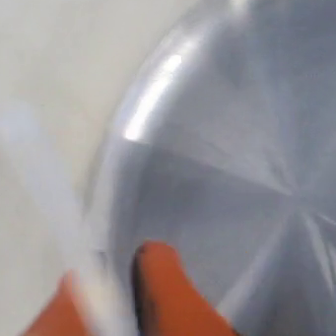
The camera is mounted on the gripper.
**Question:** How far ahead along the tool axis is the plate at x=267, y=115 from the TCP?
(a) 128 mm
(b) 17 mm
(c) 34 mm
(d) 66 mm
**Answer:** a

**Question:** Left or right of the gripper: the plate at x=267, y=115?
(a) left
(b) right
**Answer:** b

